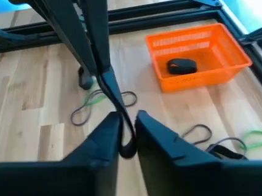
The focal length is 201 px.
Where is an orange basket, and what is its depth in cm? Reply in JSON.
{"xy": [198, 55], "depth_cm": 41.0}
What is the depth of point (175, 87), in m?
0.36
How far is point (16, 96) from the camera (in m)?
0.41
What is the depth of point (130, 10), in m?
0.51
